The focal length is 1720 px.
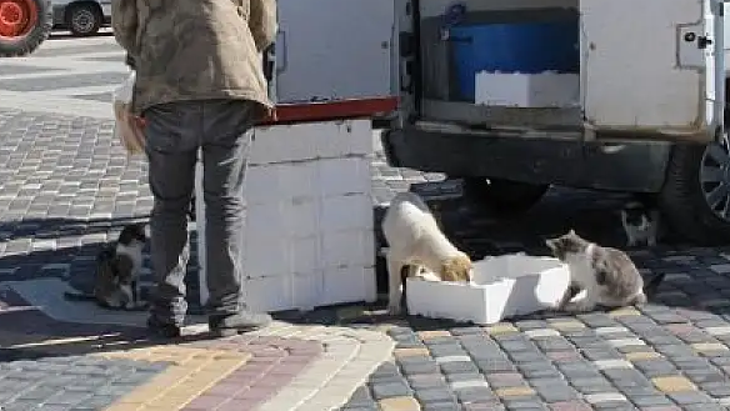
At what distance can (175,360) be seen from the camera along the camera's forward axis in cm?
690

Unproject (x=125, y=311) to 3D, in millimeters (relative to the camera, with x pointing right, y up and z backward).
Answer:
(-1104, -490, -7927)

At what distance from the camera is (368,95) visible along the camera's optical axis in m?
8.89

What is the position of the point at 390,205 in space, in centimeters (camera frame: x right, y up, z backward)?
(12, 0, -802)

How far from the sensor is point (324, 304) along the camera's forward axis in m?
7.86

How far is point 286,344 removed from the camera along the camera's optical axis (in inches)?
281

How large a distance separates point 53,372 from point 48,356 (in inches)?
11.8

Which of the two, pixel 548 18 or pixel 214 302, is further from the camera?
pixel 548 18

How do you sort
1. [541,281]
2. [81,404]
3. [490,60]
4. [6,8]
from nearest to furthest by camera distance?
[81,404] < [541,281] < [490,60] < [6,8]

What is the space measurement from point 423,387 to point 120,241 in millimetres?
2259

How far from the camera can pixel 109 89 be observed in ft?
64.6

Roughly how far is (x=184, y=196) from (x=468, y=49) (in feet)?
8.73

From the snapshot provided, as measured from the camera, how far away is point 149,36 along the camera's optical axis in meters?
7.01

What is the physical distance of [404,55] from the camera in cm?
939

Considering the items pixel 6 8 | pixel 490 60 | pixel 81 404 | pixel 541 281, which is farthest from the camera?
pixel 6 8

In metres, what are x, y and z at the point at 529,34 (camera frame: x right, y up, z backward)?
(0.87, 0.91, -9.16)

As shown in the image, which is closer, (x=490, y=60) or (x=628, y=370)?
(x=628, y=370)

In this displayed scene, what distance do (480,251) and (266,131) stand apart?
1932 millimetres

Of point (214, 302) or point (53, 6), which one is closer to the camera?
point (214, 302)

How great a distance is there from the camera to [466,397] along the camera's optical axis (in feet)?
20.4

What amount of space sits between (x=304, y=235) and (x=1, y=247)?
2721 millimetres

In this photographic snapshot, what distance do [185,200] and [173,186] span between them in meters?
0.08

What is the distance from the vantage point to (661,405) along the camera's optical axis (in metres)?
6.05
